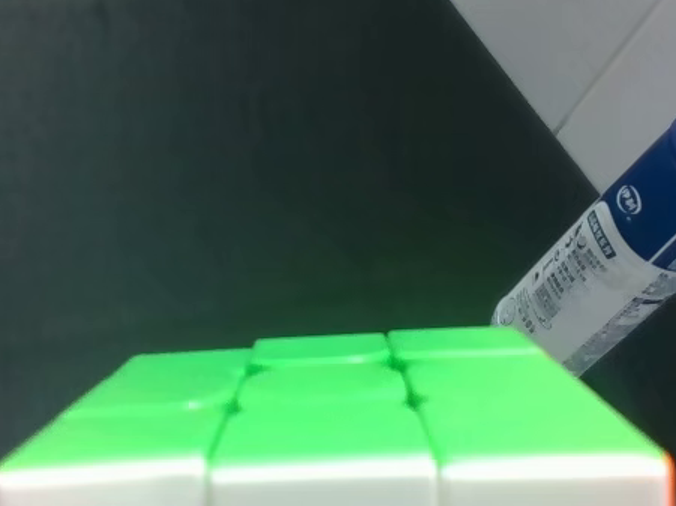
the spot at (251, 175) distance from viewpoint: 44 cm
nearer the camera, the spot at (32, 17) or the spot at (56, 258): The spot at (56, 258)
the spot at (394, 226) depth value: 46 cm
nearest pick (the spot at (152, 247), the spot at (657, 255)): The spot at (657, 255)
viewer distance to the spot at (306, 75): 50 cm
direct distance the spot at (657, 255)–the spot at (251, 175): 19 cm
